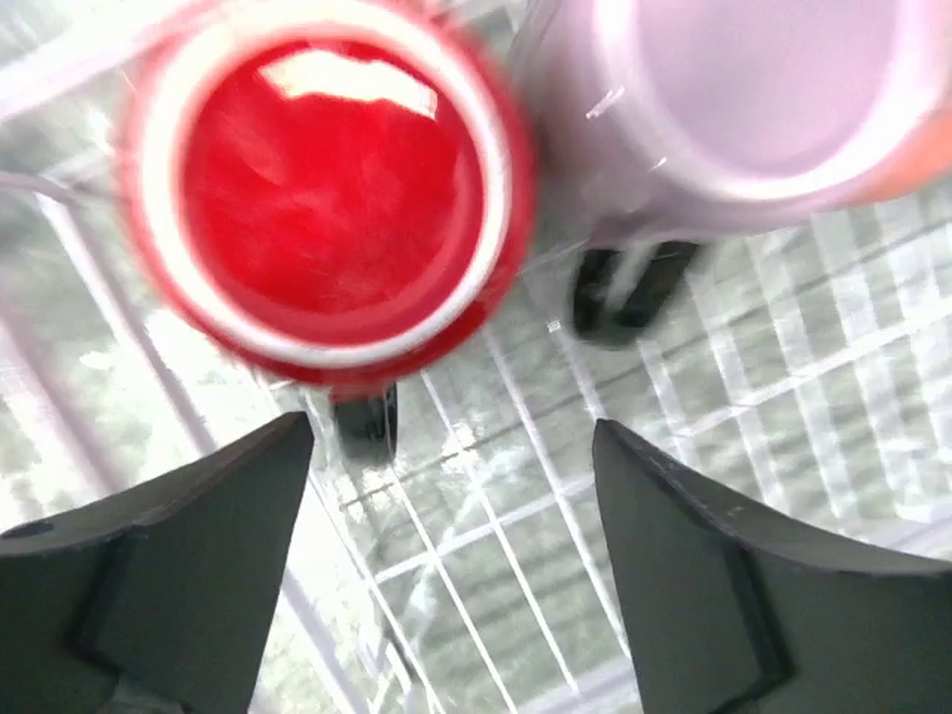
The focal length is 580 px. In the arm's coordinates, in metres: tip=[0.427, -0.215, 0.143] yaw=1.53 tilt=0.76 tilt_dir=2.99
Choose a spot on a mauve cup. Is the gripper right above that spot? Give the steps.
Mauve cup: pixel (744, 89)
Going straight down, the gripper lands at: (434, 366)
Error right in the image ≈ 0.066 m
Error up in the image ≈ 0.082 m
Image right, in the arm's axes = (cos(yaw), sin(yaw)) = (cos(1.53), sin(1.53)) = (0.041, 0.999)
Image up, in the arm's axes = (-sin(yaw), cos(yaw)) = (-0.999, 0.041)
Move = error right * image right + error up * image up = 0.066 * (0.041, 0.999) + 0.082 * (-0.999, 0.041) = (-0.079, 0.069) m
New position = tip + move = (0.427, -0.215) + (-0.079, 0.069) = (0.348, -0.146) m
Distance to move = sqrt((-0.079)^2 + 0.069^2) = 0.105 m
Lined up (within 0.02 m)? 0.105 >= 0.02, so no
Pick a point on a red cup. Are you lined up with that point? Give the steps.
Red cup: pixel (335, 186)
Going straight down, the gripper lands at: (434, 366)
Error right in the image ≈ -0.026 m
Error up in the image ≈ 0.058 m
Image right, in the arm's axes = (cos(yaw), sin(yaw)) = (cos(1.53), sin(1.53)) = (0.041, 0.999)
Image up, in the arm's axes = (-sin(yaw), cos(yaw)) = (-0.999, 0.041)
Move = error right * image right + error up * image up = -0.026 * (0.041, 0.999) + 0.058 * (-0.999, 0.041) = (-0.059, -0.024) m
New position = tip + move = (0.427, -0.215) + (-0.059, -0.024) = (0.368, -0.239) m
Distance to move = sqrt((-0.059)^2 + (-0.024)^2) = 0.064 m
Lined up (within 0.02 m)? 0.064 >= 0.02, so no
